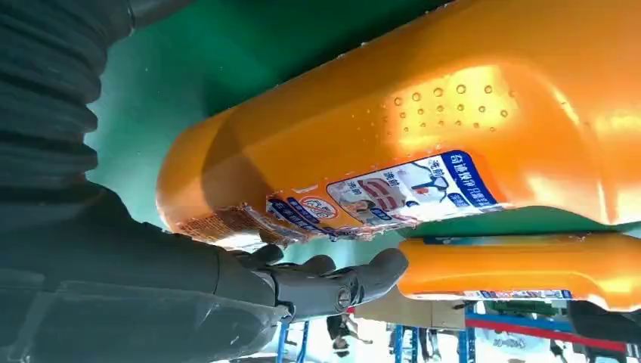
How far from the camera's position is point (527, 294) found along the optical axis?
339mm

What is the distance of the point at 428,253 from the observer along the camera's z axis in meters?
0.392

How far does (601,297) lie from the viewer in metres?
0.305

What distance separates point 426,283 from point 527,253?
0.367 ft

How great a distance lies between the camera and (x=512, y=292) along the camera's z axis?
1.133 ft

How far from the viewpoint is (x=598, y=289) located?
0.304m

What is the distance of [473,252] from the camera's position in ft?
1.211

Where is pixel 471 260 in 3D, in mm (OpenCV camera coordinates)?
(169, 86, 365)

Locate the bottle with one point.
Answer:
(423, 136)

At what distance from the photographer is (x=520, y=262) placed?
0.340 metres

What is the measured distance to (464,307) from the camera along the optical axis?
0.769m

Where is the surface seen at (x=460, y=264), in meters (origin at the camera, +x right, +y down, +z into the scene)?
(0.158, 0.091, 0.368)
